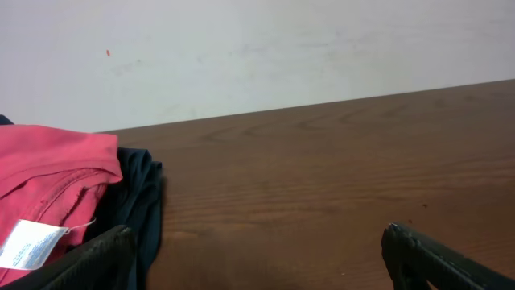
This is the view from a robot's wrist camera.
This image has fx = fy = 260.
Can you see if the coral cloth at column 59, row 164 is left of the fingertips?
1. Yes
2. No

1.

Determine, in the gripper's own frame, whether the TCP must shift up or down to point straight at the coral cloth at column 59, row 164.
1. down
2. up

1.

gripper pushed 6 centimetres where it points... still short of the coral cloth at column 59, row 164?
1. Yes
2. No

1.

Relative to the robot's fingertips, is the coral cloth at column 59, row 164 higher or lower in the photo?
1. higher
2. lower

1.

